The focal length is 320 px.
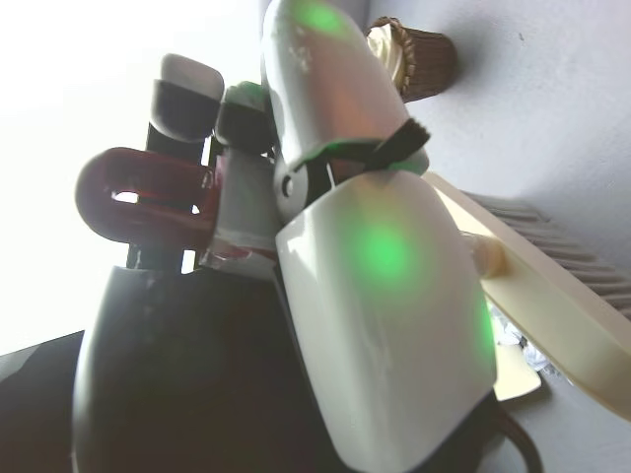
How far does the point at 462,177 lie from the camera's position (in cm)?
23.7

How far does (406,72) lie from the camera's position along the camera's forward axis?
0.648 ft

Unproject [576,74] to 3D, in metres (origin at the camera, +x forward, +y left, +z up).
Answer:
(0.151, -0.133, 0.092)

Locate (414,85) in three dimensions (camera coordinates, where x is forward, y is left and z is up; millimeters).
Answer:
(203, -64, 111)

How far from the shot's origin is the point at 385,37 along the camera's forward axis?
0.647ft

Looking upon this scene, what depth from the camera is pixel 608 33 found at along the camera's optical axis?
5.32 inches

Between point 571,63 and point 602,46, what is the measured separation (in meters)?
0.015

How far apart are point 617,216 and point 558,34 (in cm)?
9.9

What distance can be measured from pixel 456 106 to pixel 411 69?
5.4 centimetres

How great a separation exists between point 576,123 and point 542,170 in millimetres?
30

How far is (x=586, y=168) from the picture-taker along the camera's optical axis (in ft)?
0.518

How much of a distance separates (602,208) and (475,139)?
92 mm

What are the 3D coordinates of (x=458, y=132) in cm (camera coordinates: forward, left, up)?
(23.0, -10.6, 9.0)

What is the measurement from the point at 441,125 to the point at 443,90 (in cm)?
2.6

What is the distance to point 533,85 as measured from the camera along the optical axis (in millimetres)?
172

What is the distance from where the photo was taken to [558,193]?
174 mm

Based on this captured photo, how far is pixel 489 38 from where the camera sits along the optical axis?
19.0 cm

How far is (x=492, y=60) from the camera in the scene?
7.55 inches
